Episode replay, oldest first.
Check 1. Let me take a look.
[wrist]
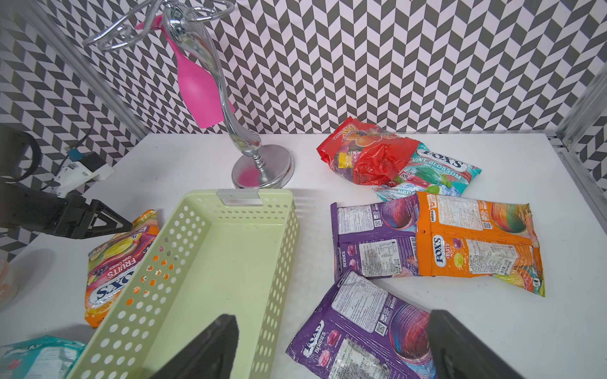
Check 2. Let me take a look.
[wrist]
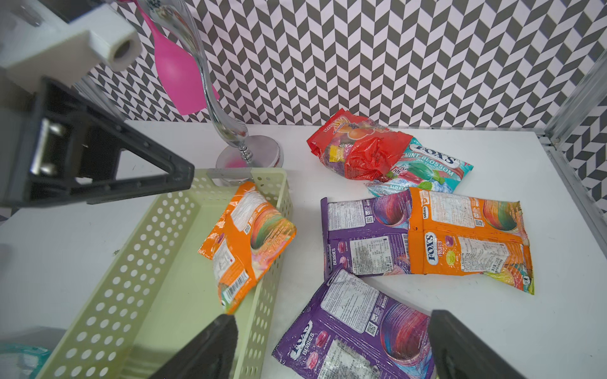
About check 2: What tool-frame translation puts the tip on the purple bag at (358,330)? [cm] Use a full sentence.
The arm brings its fingertips to the purple bag at (358,330) by translating the gripper 5.1cm to the right, 17.3cm down and 10.8cm forward.
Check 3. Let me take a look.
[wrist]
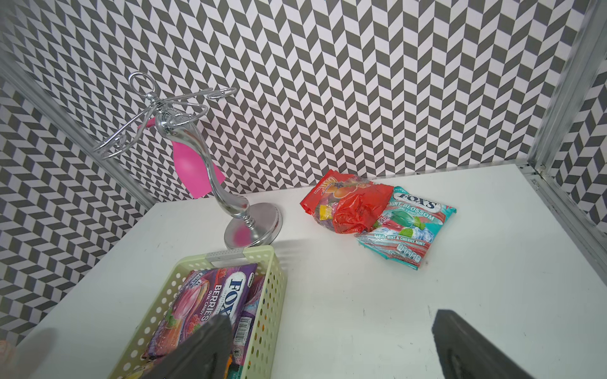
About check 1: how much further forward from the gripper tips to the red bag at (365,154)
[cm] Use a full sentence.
In the gripper's forward direction, the gap from the tips to the red bag at (365,154) measures 34.0cm.
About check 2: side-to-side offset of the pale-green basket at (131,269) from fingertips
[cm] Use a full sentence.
The side offset from the fingertips to the pale-green basket at (131,269) works out to 26.1cm to the left.
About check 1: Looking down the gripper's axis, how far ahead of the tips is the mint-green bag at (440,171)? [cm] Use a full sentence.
Looking down the gripper's axis, the fingertips are behind the mint-green bag at (440,171) by 32.5cm.
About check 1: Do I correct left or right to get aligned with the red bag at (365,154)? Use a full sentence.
The red bag at (365,154) lies to the gripper's right.
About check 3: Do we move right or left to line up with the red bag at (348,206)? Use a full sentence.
The side of the gripper that the red bag at (348,206) is on is the right.
